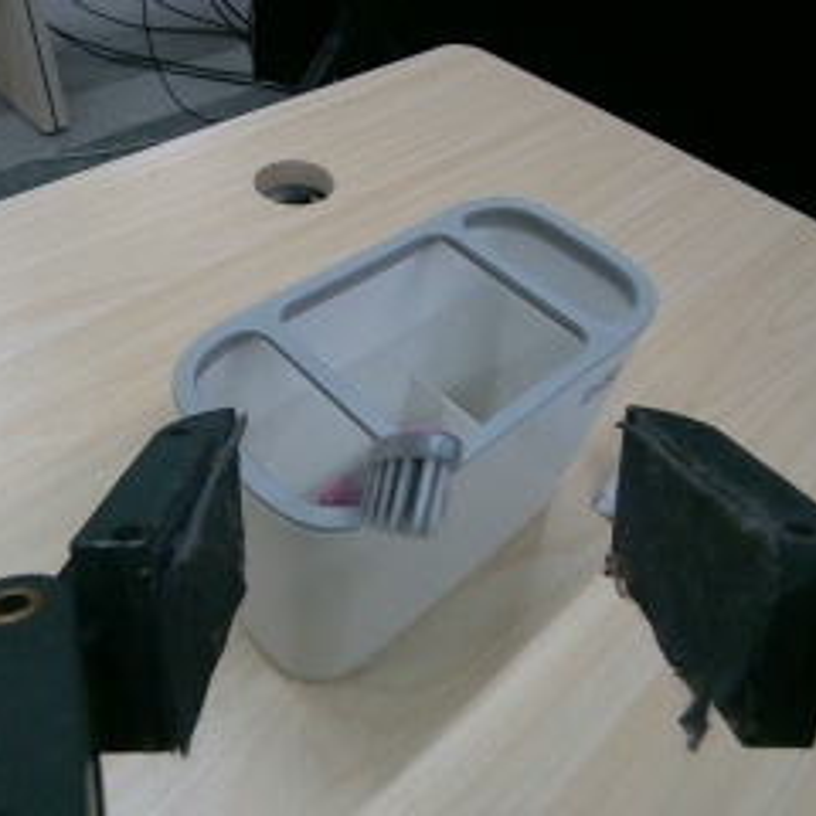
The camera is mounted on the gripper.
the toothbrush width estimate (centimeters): 2.0
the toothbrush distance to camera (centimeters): 16.8
